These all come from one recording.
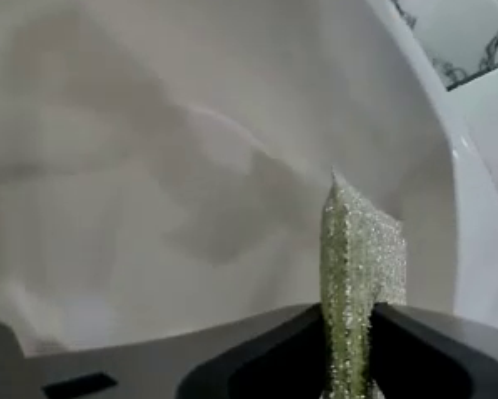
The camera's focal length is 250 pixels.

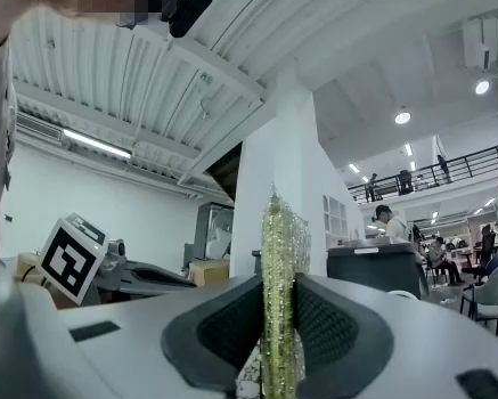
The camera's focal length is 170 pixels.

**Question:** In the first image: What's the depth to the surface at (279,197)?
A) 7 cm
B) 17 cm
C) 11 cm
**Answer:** B)

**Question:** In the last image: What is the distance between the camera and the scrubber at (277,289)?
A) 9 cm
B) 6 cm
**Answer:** A)

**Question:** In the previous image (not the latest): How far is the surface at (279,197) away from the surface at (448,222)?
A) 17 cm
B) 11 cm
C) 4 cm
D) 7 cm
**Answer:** B)

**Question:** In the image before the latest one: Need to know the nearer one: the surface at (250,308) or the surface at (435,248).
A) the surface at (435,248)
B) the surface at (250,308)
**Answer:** A)

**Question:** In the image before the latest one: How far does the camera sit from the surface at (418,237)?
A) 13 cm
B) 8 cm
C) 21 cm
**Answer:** A)

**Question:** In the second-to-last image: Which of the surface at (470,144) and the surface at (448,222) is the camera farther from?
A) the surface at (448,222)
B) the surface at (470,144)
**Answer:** B)

